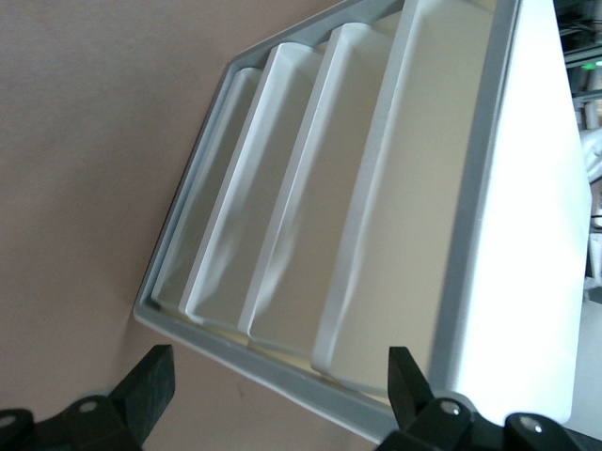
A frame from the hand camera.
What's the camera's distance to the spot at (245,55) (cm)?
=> 37
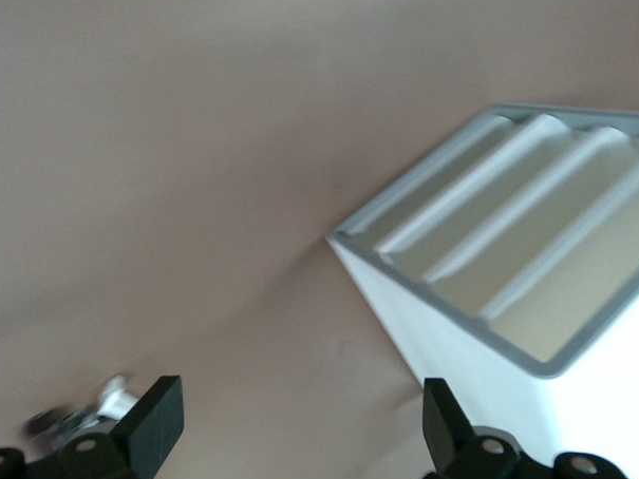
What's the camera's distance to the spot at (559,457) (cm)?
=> 10
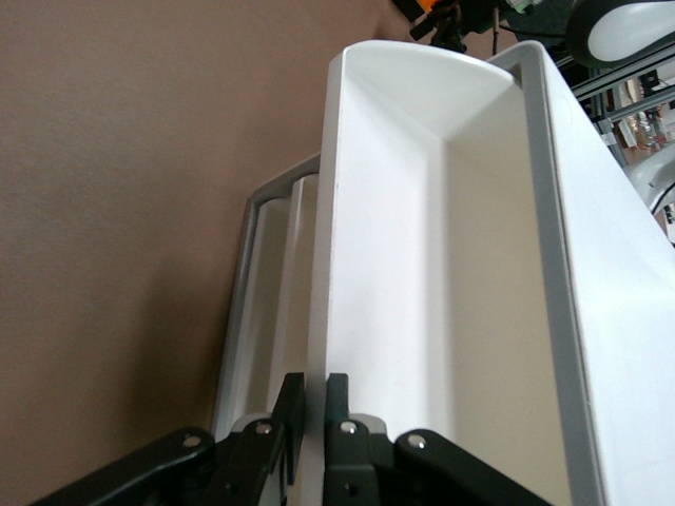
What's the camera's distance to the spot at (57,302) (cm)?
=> 28
